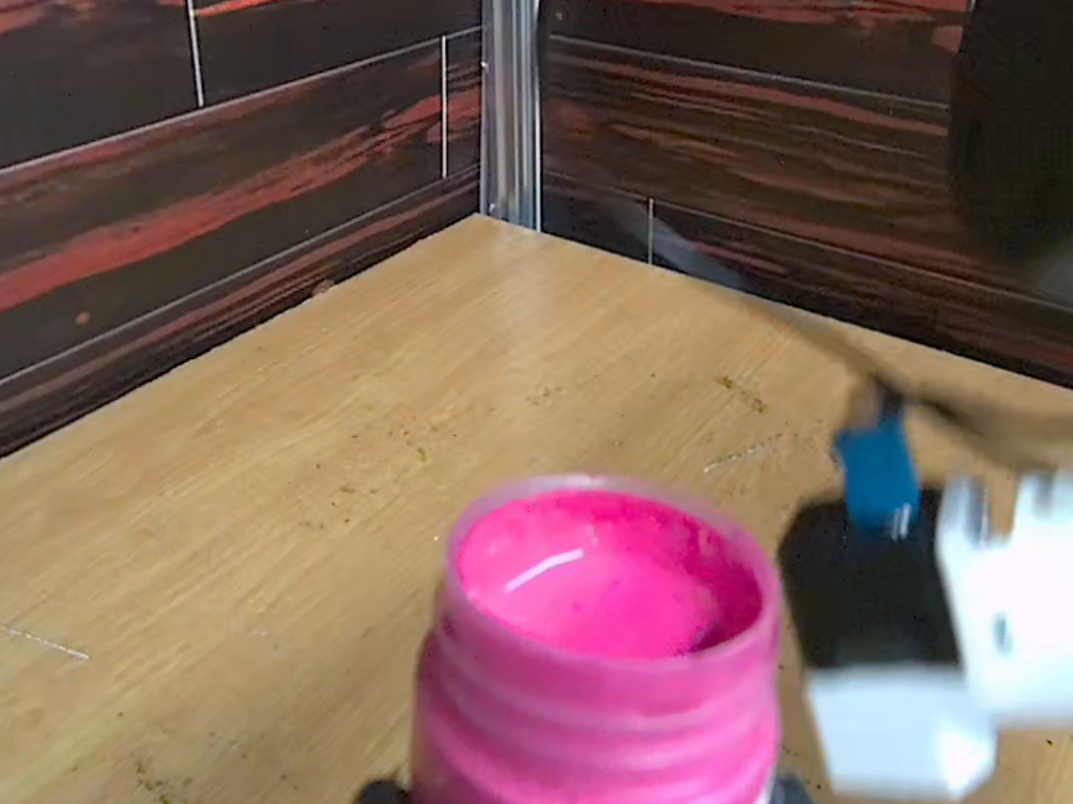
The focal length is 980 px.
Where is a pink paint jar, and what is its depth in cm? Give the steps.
Pixel: (580, 730)
Endpoints: (415, 725), (768, 791)
Apparent span = sqrt((768 - 415)**2 + (791 - 725)**2) = 359 px
True span ~ 2.8 cm
Distance = focal length * true span / apparent span = 980 * 2.8 / 359 = 7.6 cm
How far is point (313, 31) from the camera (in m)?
0.652
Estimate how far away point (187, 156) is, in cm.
59.5
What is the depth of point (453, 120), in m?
0.802
